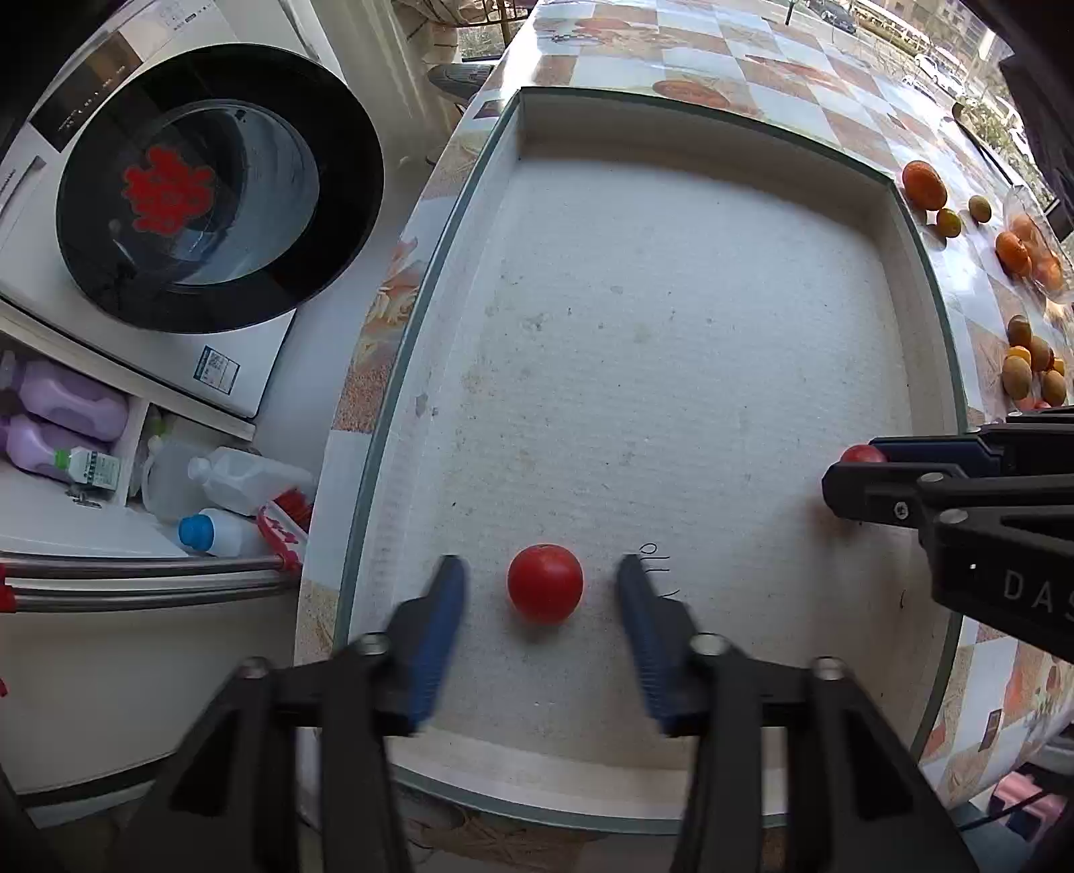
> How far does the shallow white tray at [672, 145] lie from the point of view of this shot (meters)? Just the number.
0.165
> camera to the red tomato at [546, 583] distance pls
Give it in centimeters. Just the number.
11.3
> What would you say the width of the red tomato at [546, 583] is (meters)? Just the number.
0.022
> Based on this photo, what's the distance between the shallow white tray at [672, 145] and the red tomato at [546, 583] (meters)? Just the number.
0.219
